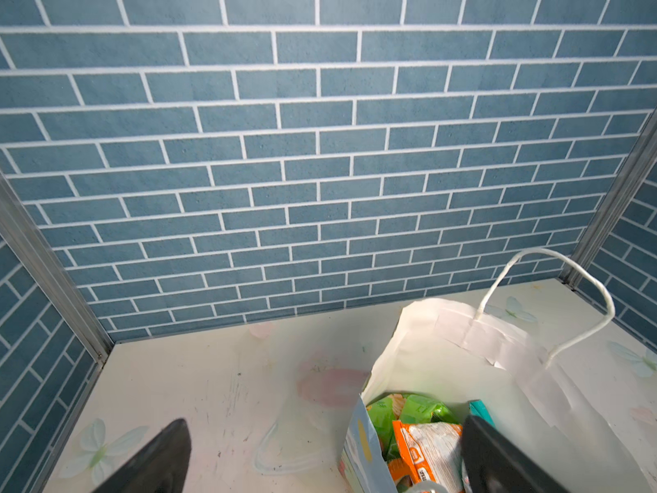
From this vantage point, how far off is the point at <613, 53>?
52.4 cm
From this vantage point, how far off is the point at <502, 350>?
27.0 cm
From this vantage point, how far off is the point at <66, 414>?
49.5 cm
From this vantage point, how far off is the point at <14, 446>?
39.3 cm
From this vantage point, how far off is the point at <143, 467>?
7.4 cm
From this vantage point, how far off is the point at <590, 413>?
20.6 cm
